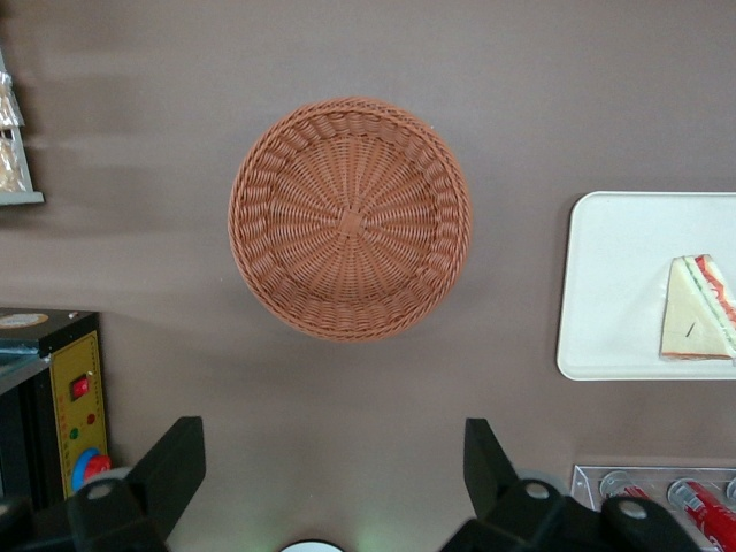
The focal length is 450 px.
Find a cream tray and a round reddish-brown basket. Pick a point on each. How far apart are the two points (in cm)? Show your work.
Cream tray: pixel (621, 289), depth ≈ 61.6 cm
Round reddish-brown basket: pixel (347, 220), depth ≈ 57.7 cm
Offset across the image ≈ 38.8 cm
Depth offset = 61.6 - 57.7 = 3.9 cm
Total distance = √(offset across the image² + depth offset²) = √(38.8² + 3.9²) = 39.0 cm
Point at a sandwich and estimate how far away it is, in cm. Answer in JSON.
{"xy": [690, 328], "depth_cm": 58.0}
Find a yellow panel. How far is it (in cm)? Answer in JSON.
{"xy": [59, 391], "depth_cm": 52.5}
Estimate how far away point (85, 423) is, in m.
0.581
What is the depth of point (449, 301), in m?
0.618
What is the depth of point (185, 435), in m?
0.133
